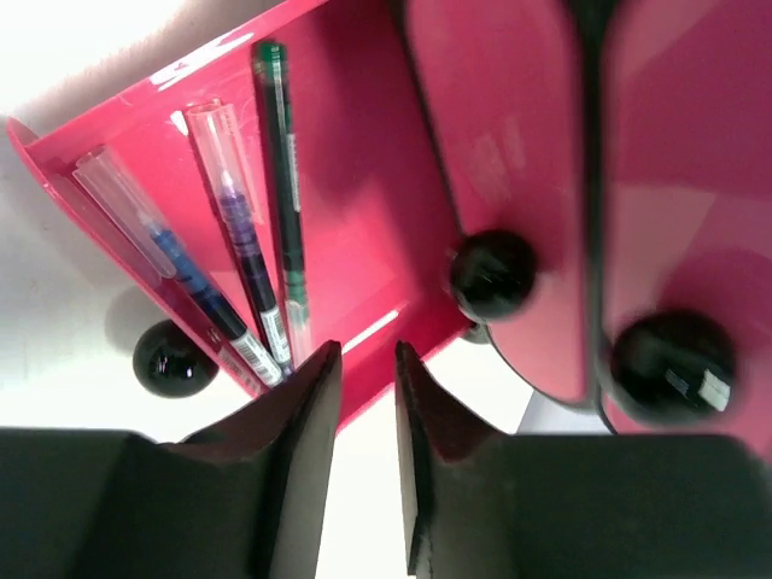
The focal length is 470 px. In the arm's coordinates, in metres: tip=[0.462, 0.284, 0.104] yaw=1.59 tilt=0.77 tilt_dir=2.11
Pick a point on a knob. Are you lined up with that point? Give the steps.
Knob: at (495, 262)
Going straight down, the gripper lands at: (267, 273)
Gap right in the picture ≈ 0.036 m
Gap up in the picture ≈ 0.025 m
Picture right, in the arm's axes = (cos(yaw), sin(yaw)) = (cos(1.59), sin(1.59)) = (-0.019, 1.000)
Picture up, in the arm's axes = (-sin(yaw), cos(yaw)) = (-1.000, -0.019)
Move = gap right * picture right + gap up * picture up = 0.036 * (-0.019, 1.000) + 0.025 * (-1.000, -0.019) = (-0.026, 0.036) m
New position = tip + move = (0.462, 0.284) + (-0.026, 0.036) = (0.436, 0.320) m
Length of the move = sqrt((-0.026)^2 + 0.036^2) = 0.044 m
Lined up (within 0.02 m)? 0.044 >= 0.02, so no
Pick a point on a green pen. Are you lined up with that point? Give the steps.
Green pen: at (269, 57)
Going straight down, the gripper lands at: (267, 273)
Gap right in the picture ≈ 0.010 m
Gap up in the picture ≈ 0.080 m
Picture right, in the arm's axes = (cos(yaw), sin(yaw)) = (cos(1.59), sin(1.59)) = (-0.019, 1.000)
Picture up, in the arm's axes = (-sin(yaw), cos(yaw)) = (-1.000, -0.019)
Move = gap right * picture right + gap up * picture up = 0.010 * (-0.019, 1.000) + 0.080 * (-1.000, -0.019) = (-0.080, 0.008) m
New position = tip + move = (0.462, 0.284) + (-0.080, 0.008) = (0.382, 0.292) m
Length of the move = sqrt((-0.080)^2 + 0.008^2) = 0.080 m
Lined up (within 0.02 m)? 0.080 >= 0.02, so no
